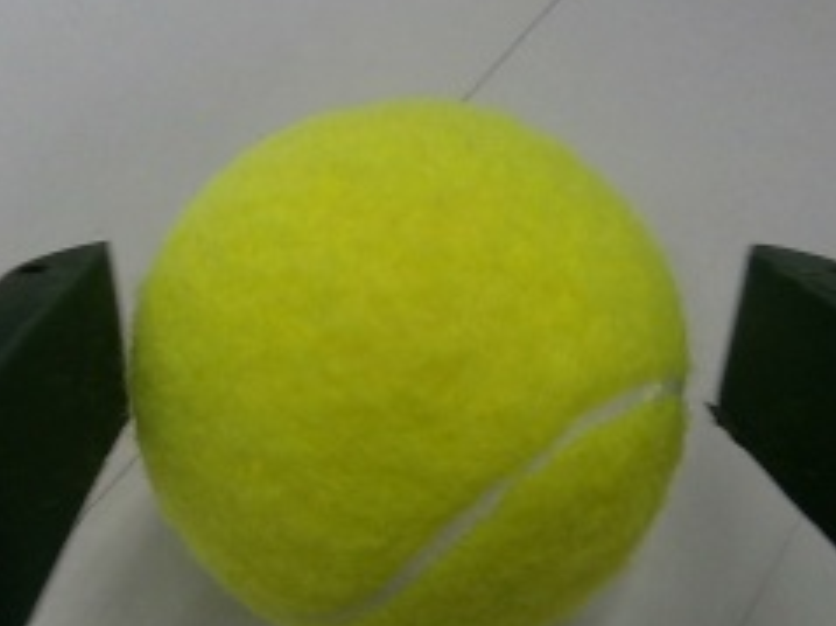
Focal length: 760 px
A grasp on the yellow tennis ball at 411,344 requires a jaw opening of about 2.2 in.
